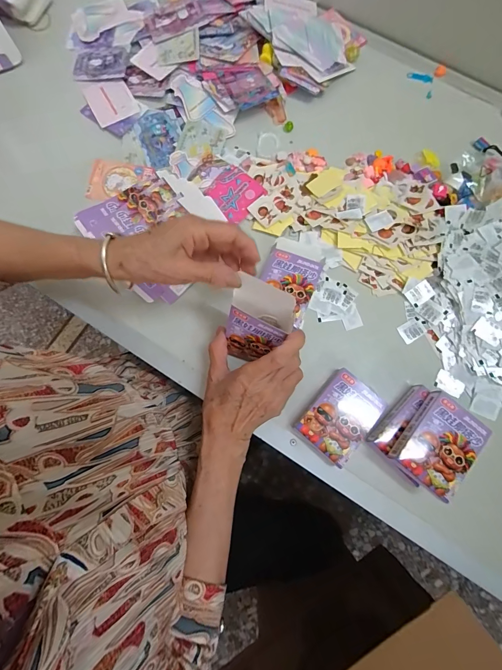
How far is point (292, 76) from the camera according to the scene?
46.1 cm

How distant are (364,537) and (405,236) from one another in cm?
88.9

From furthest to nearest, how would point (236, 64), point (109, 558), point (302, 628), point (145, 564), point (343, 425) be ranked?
1. point (302, 628)
2. point (236, 64)
3. point (343, 425)
4. point (145, 564)
5. point (109, 558)

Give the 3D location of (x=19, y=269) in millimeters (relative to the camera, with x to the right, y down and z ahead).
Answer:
(-221, -63, 299)

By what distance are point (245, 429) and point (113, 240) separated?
223mm

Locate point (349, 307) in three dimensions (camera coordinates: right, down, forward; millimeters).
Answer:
(127, -36, 407)

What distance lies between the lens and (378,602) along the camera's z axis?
0.559 metres

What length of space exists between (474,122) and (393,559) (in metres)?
0.791

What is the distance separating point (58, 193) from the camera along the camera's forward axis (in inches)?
21.90

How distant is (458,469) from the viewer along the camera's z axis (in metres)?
0.322

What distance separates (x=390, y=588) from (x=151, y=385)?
1.881ft

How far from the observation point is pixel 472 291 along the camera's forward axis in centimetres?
38.4

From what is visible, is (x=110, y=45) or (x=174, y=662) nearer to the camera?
(x=174, y=662)

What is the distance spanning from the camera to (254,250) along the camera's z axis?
306 mm

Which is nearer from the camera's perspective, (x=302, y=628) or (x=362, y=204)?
(x=362, y=204)

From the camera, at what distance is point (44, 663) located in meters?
0.169

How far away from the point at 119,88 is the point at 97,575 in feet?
1.995

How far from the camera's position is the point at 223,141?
457mm

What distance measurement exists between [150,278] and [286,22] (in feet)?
1.658

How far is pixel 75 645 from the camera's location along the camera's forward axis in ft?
0.639

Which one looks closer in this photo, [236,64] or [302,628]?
[236,64]

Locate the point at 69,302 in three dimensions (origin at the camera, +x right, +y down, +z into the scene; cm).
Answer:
(-23.5, -4.2, 40.6)

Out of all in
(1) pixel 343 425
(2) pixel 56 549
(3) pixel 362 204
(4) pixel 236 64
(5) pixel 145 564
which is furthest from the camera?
(4) pixel 236 64
